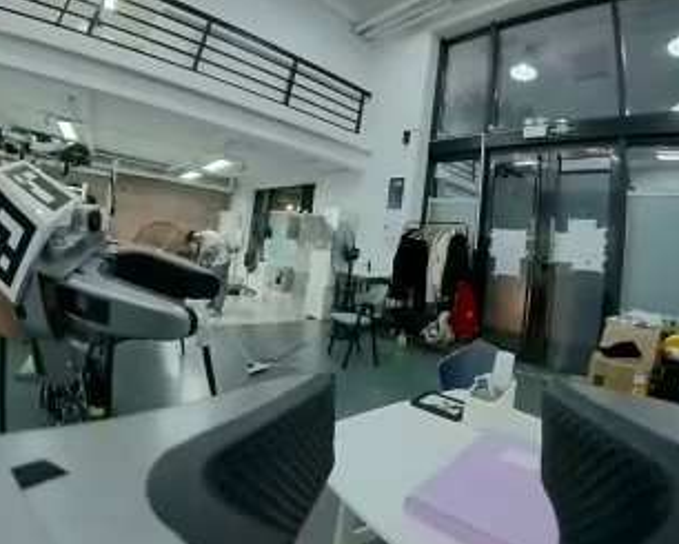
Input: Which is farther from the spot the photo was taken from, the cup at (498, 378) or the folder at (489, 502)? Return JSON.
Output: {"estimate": "cup"}
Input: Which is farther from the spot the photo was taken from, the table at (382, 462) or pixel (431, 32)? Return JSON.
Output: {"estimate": "pixel (431, 32)"}
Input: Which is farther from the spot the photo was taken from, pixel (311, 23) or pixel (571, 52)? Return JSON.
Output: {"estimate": "pixel (311, 23)"}
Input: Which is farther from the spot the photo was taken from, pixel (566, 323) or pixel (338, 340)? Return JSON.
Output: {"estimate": "pixel (338, 340)"}
